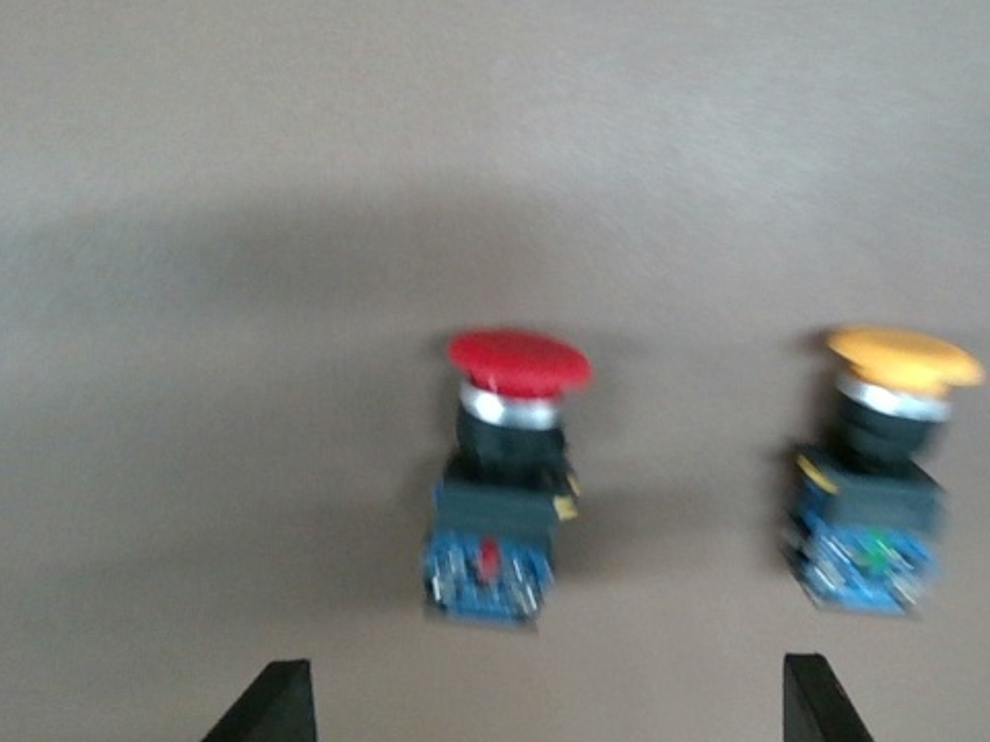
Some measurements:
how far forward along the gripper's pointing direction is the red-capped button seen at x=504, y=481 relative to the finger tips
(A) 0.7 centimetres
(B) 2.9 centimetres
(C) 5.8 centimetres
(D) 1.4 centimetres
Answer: C
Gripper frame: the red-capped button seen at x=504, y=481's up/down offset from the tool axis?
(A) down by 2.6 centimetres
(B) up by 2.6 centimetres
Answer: B
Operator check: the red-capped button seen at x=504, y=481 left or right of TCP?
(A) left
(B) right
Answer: A
